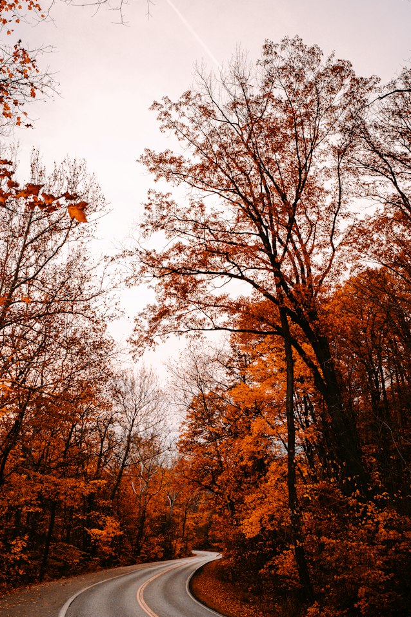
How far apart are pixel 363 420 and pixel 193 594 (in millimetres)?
10648

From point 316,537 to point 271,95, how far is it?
1382 centimetres

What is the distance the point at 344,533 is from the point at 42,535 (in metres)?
21.6

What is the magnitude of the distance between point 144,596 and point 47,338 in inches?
403

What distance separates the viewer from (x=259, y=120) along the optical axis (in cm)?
1526

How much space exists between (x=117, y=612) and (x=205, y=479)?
11.7 meters

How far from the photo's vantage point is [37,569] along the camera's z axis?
20.1m

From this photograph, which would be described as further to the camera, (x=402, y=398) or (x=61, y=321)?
(x=402, y=398)

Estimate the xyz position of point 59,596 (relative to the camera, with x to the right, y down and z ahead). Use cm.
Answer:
(-503, 990, 1265)

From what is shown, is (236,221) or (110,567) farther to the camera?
(110,567)

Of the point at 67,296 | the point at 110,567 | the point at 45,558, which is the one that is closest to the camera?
the point at 67,296

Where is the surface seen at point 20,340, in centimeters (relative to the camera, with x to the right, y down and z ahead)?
(-654, 117, 1432)

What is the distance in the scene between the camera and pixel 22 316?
14.3 meters

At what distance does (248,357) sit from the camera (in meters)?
23.3

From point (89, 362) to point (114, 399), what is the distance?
8463 mm

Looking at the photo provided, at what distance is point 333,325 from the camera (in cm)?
1457

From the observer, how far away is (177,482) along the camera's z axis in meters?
21.4

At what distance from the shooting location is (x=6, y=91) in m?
5.69

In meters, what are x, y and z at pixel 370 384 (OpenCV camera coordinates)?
(7.13, 3.44, 18.34)

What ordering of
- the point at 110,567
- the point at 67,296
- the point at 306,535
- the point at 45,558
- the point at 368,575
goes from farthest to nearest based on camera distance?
1. the point at 110,567
2. the point at 45,558
3. the point at 67,296
4. the point at 306,535
5. the point at 368,575

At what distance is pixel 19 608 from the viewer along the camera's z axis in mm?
10134

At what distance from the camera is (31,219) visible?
51.4ft

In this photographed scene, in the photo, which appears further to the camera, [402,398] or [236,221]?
[402,398]
